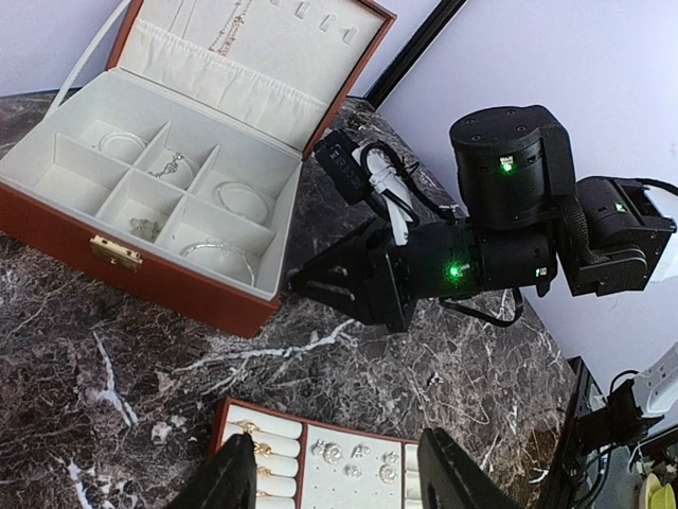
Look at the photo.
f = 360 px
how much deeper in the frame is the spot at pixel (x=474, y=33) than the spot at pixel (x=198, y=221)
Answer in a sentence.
Subtracting the depth of the spot at pixel (x=198, y=221) from that of the spot at pixel (x=474, y=33) gives 30.6 centimeters.
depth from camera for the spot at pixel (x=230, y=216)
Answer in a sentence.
The estimated depth of the spot at pixel (x=230, y=216) from the camera is 29.6 centimeters.
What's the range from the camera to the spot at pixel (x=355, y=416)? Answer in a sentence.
From the lens, the spot at pixel (x=355, y=416) is about 29.0 centimeters away.
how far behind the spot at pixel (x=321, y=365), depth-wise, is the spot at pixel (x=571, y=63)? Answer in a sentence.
The depth of the spot at pixel (x=571, y=63) exceeds that of the spot at pixel (x=321, y=365) by 19.8 centimeters.
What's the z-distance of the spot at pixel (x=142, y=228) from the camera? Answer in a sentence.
The estimated depth of the spot at pixel (x=142, y=228) from the camera is 27.2 centimeters.
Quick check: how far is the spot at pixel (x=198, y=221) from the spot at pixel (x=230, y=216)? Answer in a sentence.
Taking depth into account, the spot at pixel (x=198, y=221) and the spot at pixel (x=230, y=216) are 3.1 centimeters apart.
